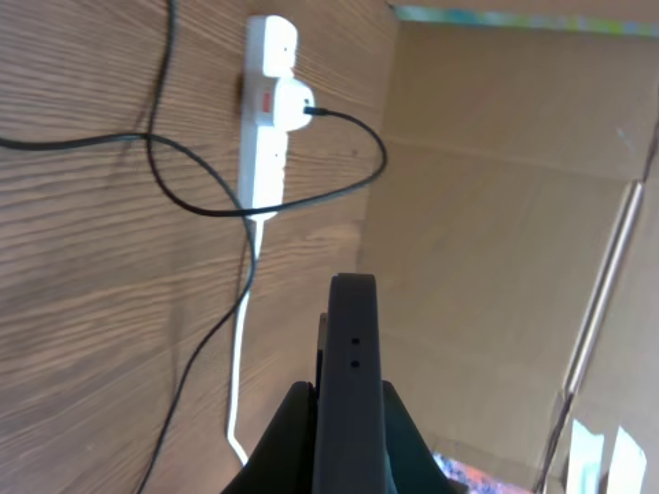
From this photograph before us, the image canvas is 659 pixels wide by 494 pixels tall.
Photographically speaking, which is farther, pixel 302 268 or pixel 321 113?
pixel 302 268

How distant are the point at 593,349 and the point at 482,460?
1.009 feet

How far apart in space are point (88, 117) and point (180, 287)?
184mm

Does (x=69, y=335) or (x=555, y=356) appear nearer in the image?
(x=69, y=335)

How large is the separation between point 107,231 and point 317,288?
0.449m

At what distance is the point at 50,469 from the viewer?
1.128 ft

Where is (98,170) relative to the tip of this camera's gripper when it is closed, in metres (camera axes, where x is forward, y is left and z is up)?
(0.227, 0.167, 0.089)

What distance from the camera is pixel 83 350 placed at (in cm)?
34.7

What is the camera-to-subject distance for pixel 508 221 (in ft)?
2.532

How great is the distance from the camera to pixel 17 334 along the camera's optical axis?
0.295 metres

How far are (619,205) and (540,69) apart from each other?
251mm

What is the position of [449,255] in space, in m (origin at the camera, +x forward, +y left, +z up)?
(0.823, -0.221, -0.016)

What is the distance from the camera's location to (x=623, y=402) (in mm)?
745

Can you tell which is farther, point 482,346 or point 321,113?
point 482,346

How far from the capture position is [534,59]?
71.8cm

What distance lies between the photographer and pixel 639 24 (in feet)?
2.070

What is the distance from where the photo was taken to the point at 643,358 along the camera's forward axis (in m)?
0.721

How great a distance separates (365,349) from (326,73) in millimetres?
572

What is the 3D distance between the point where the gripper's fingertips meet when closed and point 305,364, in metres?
0.715

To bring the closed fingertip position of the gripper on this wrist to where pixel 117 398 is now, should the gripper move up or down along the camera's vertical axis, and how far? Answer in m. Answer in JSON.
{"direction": "down", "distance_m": 0.101}

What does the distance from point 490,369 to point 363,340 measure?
822 mm

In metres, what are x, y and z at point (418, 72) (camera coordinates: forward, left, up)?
(0.797, -0.158, 0.313)

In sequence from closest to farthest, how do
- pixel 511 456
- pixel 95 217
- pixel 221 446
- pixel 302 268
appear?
pixel 95 217 < pixel 221 446 < pixel 302 268 < pixel 511 456

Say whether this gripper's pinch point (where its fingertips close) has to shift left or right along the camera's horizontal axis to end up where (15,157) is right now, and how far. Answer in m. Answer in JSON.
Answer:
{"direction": "left", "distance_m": 0.189}

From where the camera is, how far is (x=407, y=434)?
0.226ft

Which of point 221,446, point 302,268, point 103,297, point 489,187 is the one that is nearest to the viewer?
point 103,297

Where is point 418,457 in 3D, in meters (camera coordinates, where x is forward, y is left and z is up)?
(0.062, -0.012, -0.030)
